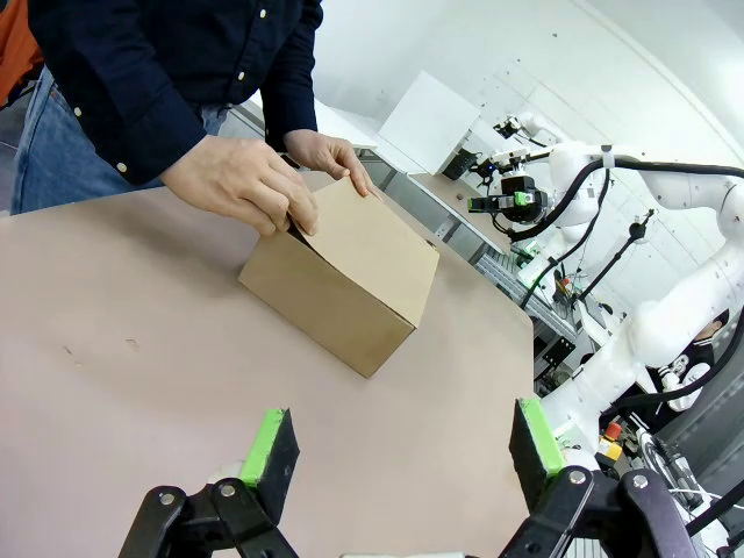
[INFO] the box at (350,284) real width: 6.1 in
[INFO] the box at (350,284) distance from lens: 16.0 in
